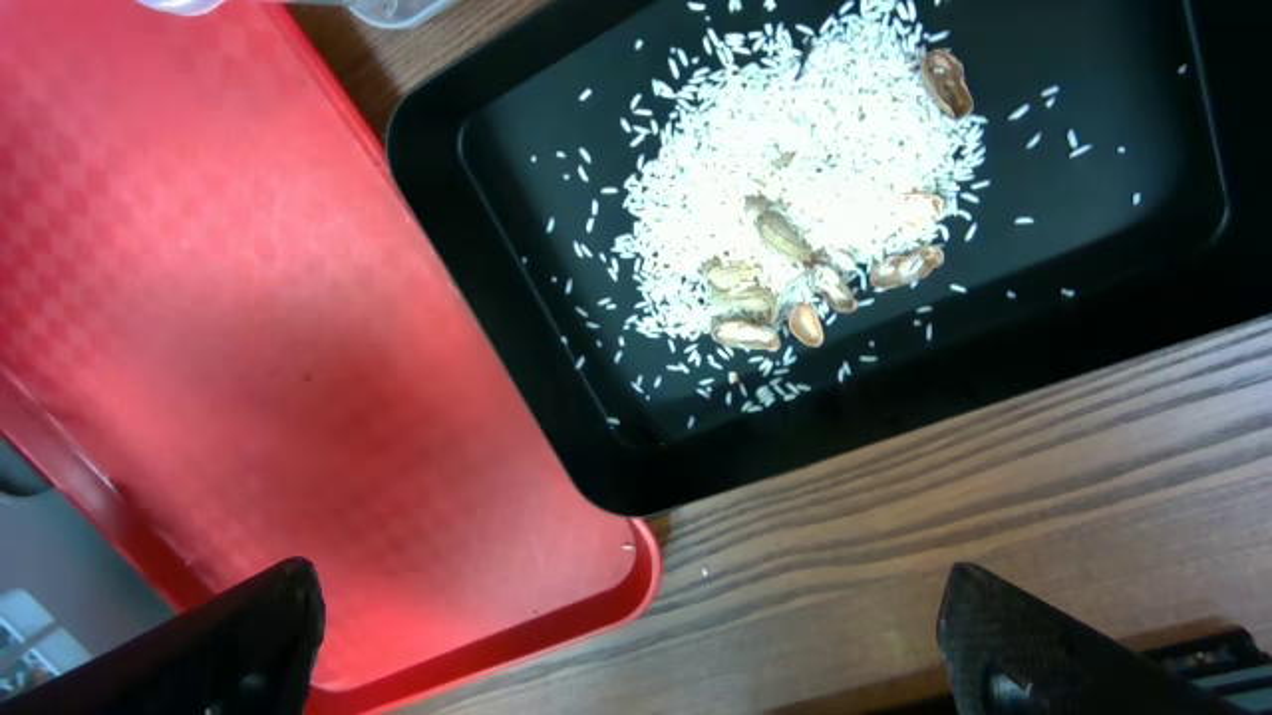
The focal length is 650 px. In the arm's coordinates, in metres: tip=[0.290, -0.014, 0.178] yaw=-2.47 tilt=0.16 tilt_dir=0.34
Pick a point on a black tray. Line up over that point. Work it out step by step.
Black tray: pixel (1159, 267)
Going straight down, the gripper lands at: (700, 278)
Gap right in the picture ≈ 0.167 m
Gap up in the picture ≈ 0.013 m
Picture right, in the arm's axes = (cos(yaw), sin(yaw)) = (cos(-2.47), sin(-2.47)) = (-0.783, -0.622)
Picture up, in the arm's axes = (-sin(yaw), cos(yaw)) = (0.622, -0.783)
Move = gap right · picture right + gap up · picture up = 0.167 · (-0.783, -0.622) + 0.013 · (0.622, -0.783) = (-0.123, -0.114) m
Goal = tip + move = (0.290, -0.014) + (-0.123, -0.114) = (0.167, -0.128) m
Length of the move = √((-0.123)² + (-0.114)²) = 0.168 m
Lined up before moving (within 0.02 m)? 0.168 ≥ 0.02, so no
